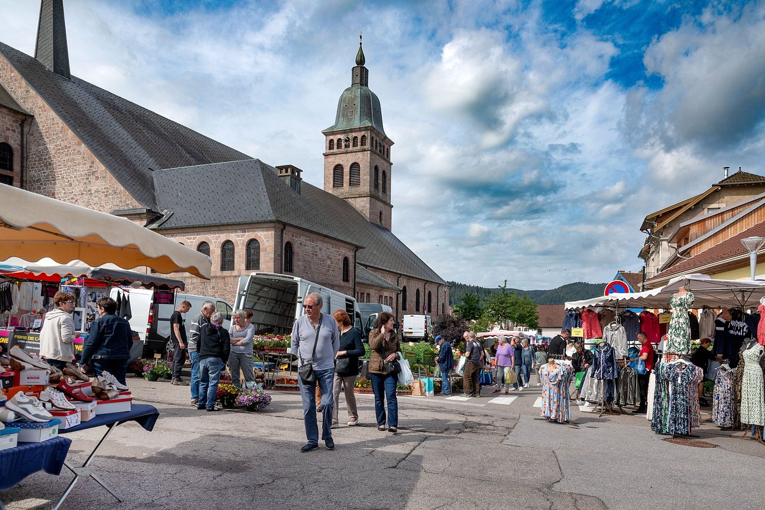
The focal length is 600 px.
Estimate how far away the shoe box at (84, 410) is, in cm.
472.7
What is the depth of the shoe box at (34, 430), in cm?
400.0
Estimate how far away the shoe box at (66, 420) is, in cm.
443.4
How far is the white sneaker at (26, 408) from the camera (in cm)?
406.6
